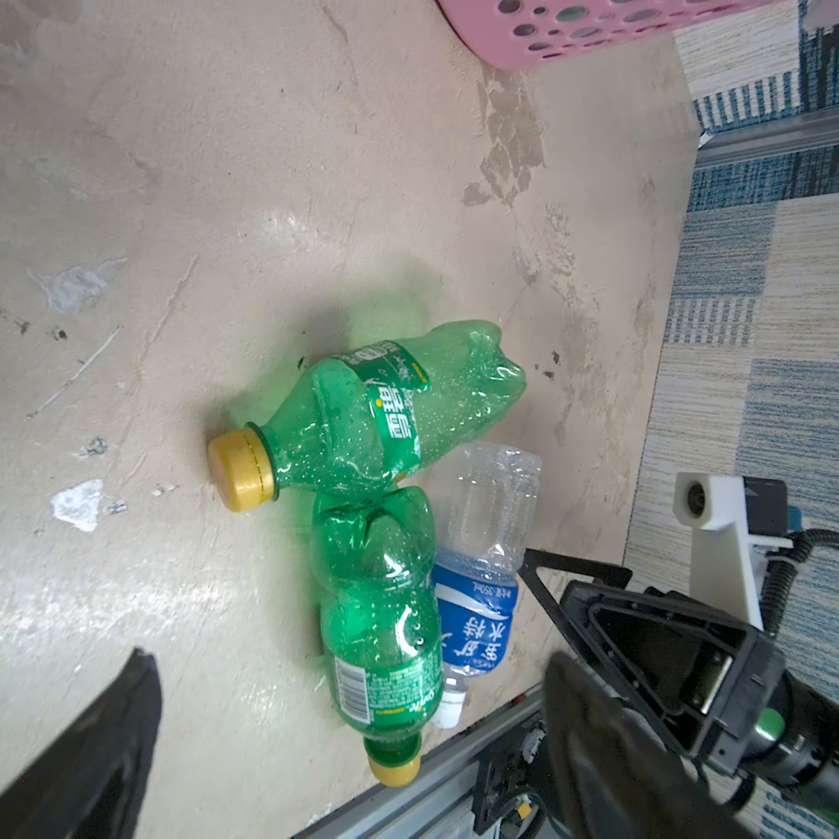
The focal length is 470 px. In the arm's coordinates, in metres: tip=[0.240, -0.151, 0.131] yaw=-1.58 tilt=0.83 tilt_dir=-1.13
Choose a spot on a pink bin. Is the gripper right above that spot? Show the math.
Pink bin: pixel (519, 33)
Where the gripper would land: (125, 518)
Gap right in the picture ≈ 0.205 m
Gap up in the picture ≈ 0.218 m
Picture right, in the arm's axes = (cos(yaw), sin(yaw)) = (cos(-1.58), sin(-1.58)) = (-0.009, -1.000)
Picture up, in the arm's axes = (-sin(yaw), cos(yaw)) = (1.000, -0.009)
Move = gap right × picture right + gap up × picture up = 0.205 × (-0.009, -1.000) + 0.218 × (1.000, -0.009) = (0.216, -0.207) m
Goal = tip + move = (0.240, -0.151) + (0.216, -0.207) = (0.456, -0.358) m
Distance to move = √(0.216² + (-0.207)²) = 0.299 m
Lined up (within 0.02 m)? 0.299 ≥ 0.02, so no
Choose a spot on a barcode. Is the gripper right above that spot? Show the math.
Barcode: pixel (352, 679)
Where the gripper would land: (125, 518)
Gap right in the picture ≈ 0.084 m
Gap up in the picture ≈ -0.086 m
Picture right, in the arm's axes = (cos(yaw), sin(yaw)) = (cos(-1.58), sin(-1.58)) = (-0.009, -1.000)
Picture up, in the arm's axes = (-sin(yaw), cos(yaw)) = (1.000, -0.009)
Move = gap right × picture right + gap up × picture up = 0.084 × (-0.009, -1.000) + (-0.086) × (1.000, -0.009) = (-0.087, -0.083) m
Goal = tip + move = (0.240, -0.151) + (-0.087, -0.083) = (0.153, -0.234) m
Distance to move = √((-0.087)² + (-0.083)²) = 0.120 m
Lined up (within 0.02 m)? 0.120 ≥ 0.02, so no
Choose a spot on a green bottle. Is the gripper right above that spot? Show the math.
Green bottle: pixel (384, 406)
Where the gripper would land: (125, 518)
Gap right in the picture ≈ 0.087 m
Gap up in the picture ≈ 0.037 m
Picture right, in the arm's axes = (cos(yaw), sin(yaw)) = (cos(-1.58), sin(-1.58)) = (-0.009, -1.000)
Picture up, in the arm's axes = (-sin(yaw), cos(yaw)) = (1.000, -0.009)
Move = gap right × picture right + gap up × picture up = 0.087 × (-0.009, -1.000) + 0.037 × (1.000, -0.009) = (0.036, -0.087) m
Goal = tip + move = (0.240, -0.151) + (0.036, -0.087) = (0.276, -0.238) m
Distance to move = √(0.036² + (-0.087)²) = 0.094 m
Lined up (within 0.02 m)? 0.094 ≥ 0.02, so no
